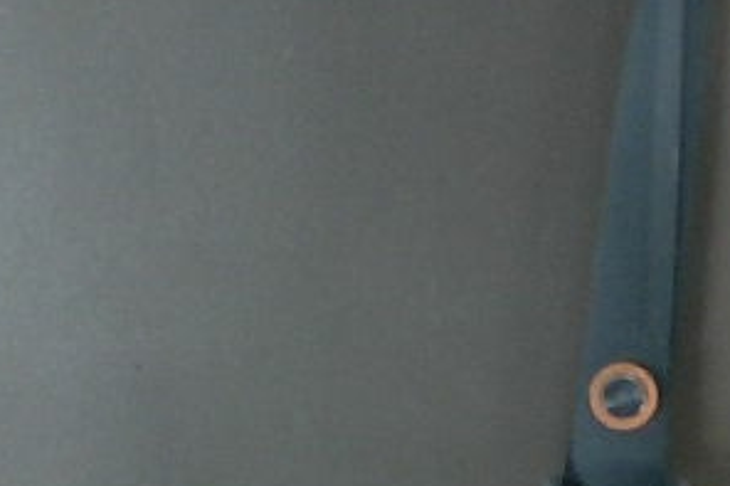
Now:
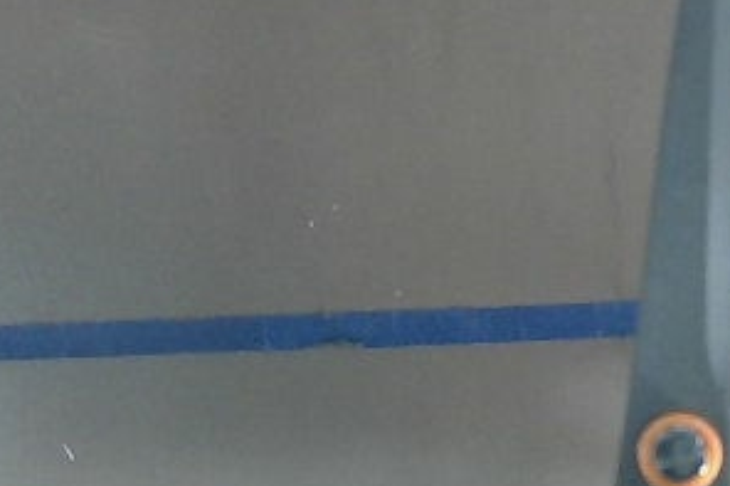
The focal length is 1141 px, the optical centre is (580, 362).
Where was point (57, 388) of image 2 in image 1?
out of view
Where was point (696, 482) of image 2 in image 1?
moved
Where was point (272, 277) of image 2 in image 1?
out of view
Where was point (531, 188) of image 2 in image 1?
out of view
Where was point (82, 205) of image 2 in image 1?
out of view
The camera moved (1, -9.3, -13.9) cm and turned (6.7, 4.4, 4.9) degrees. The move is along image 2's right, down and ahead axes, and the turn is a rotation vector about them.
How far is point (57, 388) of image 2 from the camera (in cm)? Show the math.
In image 1: out of view, so can't triangulate
Depth ≈ 32.4 cm
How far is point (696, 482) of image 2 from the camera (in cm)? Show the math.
In image 1: it moved, so can't triangulate
Depth ≈ 14.1 cm
